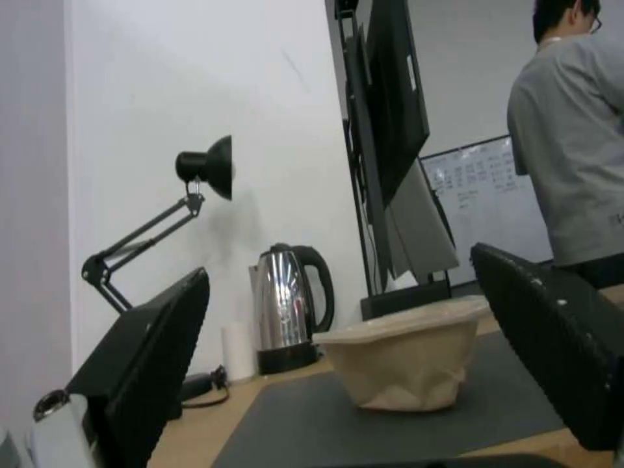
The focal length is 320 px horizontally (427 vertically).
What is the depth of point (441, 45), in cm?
309.6
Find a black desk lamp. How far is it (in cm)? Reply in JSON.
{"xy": [211, 166], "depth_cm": 73.2}
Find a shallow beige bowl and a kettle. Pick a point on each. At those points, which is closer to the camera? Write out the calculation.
Shallow beige bowl: at (402, 361), depth ≈ 28.3 cm
Kettle: at (285, 317), depth ≈ 74.4 cm
Compare the depths: 28.3 < 74.4
Closer to the camera: shallow beige bowl
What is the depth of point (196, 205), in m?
0.737
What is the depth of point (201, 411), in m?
0.510
